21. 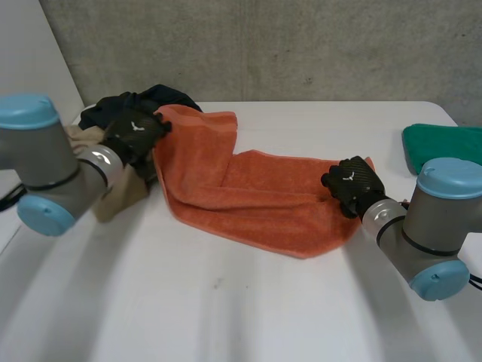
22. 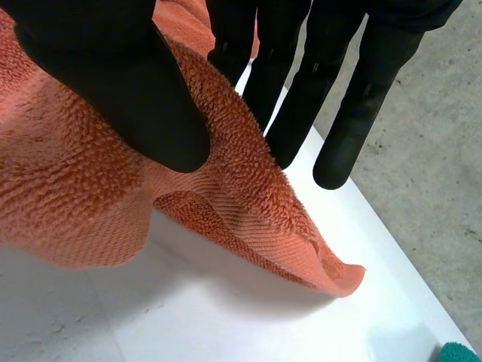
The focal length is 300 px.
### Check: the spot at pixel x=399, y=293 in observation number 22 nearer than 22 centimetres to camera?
No.

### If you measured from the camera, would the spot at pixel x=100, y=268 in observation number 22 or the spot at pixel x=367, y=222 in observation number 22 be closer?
The spot at pixel x=100, y=268 in observation number 22.

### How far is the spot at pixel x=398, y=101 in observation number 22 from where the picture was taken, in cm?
53.1 centimetres.

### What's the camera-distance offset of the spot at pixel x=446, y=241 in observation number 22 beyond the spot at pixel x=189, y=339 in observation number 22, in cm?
37.9 centimetres.

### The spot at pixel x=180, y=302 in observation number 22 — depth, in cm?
13.5 centimetres.

